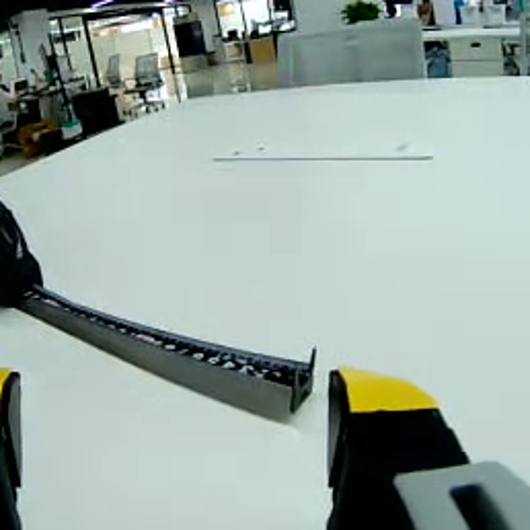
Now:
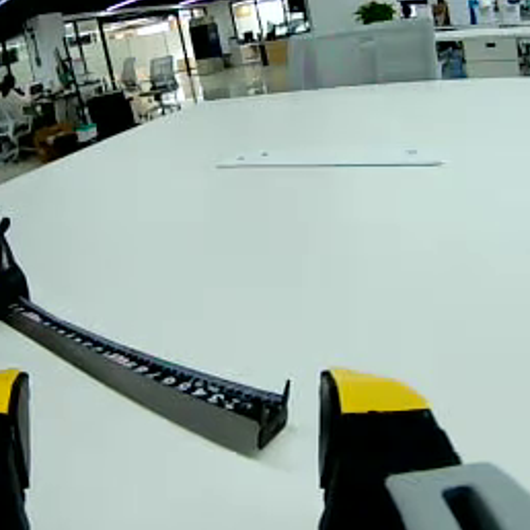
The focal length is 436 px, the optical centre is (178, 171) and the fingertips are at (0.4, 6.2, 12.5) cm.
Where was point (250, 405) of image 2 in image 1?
[279, 373]
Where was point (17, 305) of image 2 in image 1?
[32, 292]
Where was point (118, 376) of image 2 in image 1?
[143, 355]
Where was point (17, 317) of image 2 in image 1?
[33, 304]
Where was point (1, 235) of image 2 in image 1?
[14, 223]
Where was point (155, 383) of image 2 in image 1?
[182, 358]
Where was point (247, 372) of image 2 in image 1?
[269, 347]
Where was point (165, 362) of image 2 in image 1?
[191, 340]
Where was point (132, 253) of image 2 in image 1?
[140, 242]
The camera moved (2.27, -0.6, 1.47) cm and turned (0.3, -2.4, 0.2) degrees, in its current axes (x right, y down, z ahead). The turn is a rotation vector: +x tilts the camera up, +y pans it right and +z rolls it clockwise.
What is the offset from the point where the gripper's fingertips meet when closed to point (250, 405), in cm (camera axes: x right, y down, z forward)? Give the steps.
Same point in image 1: (279, 373)
Lens distortion: large, but it mostly cancels out here
With the camera's turn undone = (279, 373) rotated by (-0.3, 2.4, -0.2) degrees = (299, 378)
Disparity in x = 299 - 250 = 49 px
Pixels from centre = 299 - 178 = 121 px
Depth = (focal length × move right - pixels from centre × move ahead) / disparity = (436 × 2.27 - 121 × 1.47) / 49 = (989.72 - 177.87) / 49 = 811.85 / 49 = 16.6 cm
Right of the camera ≈ 3.1 cm
Down from the camera ≈ 10.0 cm
From the fingertips = (right, down, depth) - fingertips = (3.1, 10.0, 16.6) - (0.4, 6.2, 12.5) = (2.7, 3.8, 4.1) cm
Is that point where the fingertips would close? no
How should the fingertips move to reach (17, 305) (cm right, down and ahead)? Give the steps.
Same point in image 1: (32, 292)
Lens distortion: too large to triangulate
Depth ≈ 31.0 cm
Right of the camera ≈ -12.4 cm
Down from the camera ≈ 10.4 cm
From the fingertips = (right, down, depth) - fingertips = (-12.4, 10.4, 31.0) - (0.4, 6.2, 12.5) = (-12.8, 4.2, 18.5) cm
Is that point where the fingertips would close? no
